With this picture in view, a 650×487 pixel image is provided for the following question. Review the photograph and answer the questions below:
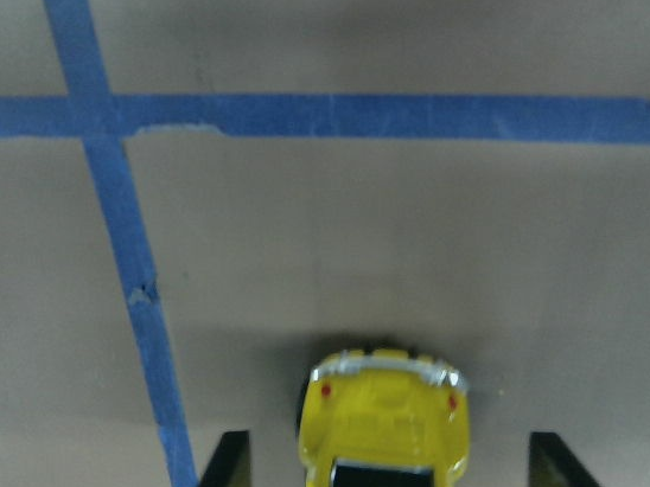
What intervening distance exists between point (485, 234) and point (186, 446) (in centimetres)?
13.2

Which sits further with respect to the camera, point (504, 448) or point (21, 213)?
point (504, 448)

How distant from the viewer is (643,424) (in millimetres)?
176

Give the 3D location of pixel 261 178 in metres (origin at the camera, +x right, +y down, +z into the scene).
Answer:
(-0.017, -0.018, 0.150)

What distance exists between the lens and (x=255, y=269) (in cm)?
16.4

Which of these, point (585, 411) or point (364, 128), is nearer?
point (364, 128)

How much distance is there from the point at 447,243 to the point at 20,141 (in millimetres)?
121

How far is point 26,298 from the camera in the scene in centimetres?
17.8

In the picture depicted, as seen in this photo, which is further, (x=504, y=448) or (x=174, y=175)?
(x=504, y=448)

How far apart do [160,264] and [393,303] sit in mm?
71

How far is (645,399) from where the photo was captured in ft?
0.560

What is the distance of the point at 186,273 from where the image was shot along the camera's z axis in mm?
167

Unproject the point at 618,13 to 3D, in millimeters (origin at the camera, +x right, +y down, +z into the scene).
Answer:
(66, -52, 122)

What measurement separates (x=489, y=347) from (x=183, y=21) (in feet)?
0.411

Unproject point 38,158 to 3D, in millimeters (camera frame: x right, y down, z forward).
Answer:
(-79, -24, 155)

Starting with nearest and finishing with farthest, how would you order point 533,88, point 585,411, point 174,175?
point 533,88 → point 174,175 → point 585,411

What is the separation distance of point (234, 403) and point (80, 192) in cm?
8.5

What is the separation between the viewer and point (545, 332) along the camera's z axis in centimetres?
16.3

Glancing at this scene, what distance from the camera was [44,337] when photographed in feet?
0.605

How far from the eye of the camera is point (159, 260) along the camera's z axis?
0.166 metres

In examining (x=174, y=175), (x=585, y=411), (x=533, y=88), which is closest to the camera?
(x=533, y=88)

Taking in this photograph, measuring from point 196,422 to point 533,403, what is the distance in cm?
11.6

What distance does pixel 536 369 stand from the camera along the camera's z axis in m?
0.170
